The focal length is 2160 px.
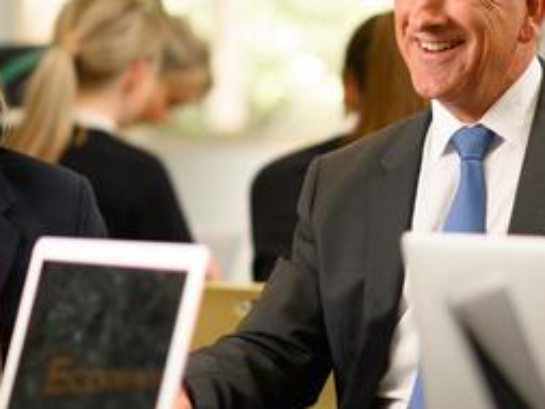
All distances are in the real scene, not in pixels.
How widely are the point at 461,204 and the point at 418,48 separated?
11.8 inches

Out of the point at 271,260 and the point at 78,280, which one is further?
the point at 271,260

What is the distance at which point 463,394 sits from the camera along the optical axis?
2564 millimetres

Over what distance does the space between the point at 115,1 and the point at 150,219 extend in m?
0.98

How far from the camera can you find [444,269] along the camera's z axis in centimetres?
247

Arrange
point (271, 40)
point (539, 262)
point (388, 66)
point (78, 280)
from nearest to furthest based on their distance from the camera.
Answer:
point (539, 262) < point (78, 280) < point (388, 66) < point (271, 40)

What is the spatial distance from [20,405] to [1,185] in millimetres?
984

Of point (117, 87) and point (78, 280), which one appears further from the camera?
point (117, 87)

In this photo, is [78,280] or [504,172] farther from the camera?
[504,172]

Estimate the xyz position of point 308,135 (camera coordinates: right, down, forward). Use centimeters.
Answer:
(14, -27, 840)

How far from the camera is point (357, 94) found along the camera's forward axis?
489 centimetres

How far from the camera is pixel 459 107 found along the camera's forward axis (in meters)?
3.57

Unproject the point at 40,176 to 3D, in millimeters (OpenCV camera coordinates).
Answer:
(-394, -48, 3708)

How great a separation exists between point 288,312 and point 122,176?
65.0 inches

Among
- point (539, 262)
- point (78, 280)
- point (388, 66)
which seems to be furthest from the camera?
point (388, 66)

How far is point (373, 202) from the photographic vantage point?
3.49m

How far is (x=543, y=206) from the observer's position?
3.43 metres

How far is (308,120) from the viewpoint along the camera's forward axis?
27.7ft

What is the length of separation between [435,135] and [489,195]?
0.14m

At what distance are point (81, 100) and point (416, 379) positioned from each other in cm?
252

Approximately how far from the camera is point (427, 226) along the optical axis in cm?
348

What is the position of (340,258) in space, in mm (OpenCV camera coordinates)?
(109, 86, 3454)

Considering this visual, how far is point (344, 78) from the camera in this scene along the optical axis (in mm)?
4961
